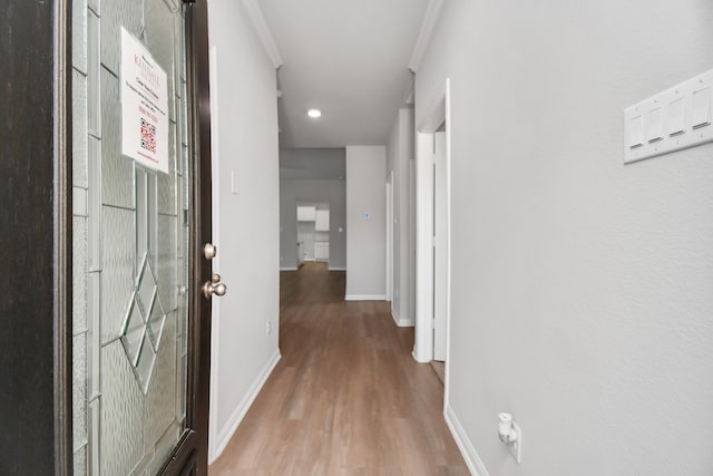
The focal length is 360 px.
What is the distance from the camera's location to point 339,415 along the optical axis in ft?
7.04

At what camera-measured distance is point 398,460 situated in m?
1.71

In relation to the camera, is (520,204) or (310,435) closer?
(520,204)

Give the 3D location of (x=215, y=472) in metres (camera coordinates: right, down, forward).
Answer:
(-0.64, 1.06, 1.62)

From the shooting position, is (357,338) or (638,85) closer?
(638,85)

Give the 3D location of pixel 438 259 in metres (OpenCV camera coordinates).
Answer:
(0.70, 0.18, 3.03)

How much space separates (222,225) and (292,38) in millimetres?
1728

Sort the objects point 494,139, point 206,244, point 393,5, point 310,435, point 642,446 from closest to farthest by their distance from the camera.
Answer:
1. point 642,446
2. point 206,244
3. point 494,139
4. point 310,435
5. point 393,5

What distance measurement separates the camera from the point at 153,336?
872mm

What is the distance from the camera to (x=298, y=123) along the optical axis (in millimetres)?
4758

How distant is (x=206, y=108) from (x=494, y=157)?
106 centimetres

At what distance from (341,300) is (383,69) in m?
3.79

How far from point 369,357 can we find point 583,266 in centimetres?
257

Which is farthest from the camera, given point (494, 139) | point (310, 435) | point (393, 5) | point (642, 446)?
point (393, 5)

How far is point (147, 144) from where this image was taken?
82 centimetres

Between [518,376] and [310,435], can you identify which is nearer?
[518,376]

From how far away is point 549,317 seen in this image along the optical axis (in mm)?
1011

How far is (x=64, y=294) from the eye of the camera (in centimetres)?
53

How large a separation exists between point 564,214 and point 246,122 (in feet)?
6.27

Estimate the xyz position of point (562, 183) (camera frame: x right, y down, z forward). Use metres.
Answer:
(0.55, -0.15, 0.95)

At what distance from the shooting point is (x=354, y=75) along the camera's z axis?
333 centimetres

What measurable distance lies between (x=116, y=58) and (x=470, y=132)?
4.71 ft

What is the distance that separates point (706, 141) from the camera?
0.55m
